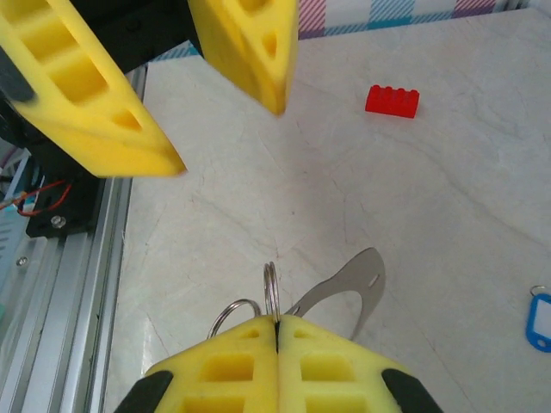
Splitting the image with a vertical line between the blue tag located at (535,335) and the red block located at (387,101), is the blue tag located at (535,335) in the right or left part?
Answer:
right
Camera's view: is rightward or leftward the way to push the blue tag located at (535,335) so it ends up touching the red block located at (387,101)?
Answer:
leftward
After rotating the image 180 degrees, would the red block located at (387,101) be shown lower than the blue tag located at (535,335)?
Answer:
yes
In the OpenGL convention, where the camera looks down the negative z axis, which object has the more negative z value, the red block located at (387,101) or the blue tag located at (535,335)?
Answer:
the red block
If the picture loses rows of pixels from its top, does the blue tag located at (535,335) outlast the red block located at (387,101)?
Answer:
yes
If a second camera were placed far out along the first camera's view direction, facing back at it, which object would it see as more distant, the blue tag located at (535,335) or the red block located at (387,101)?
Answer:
the blue tag
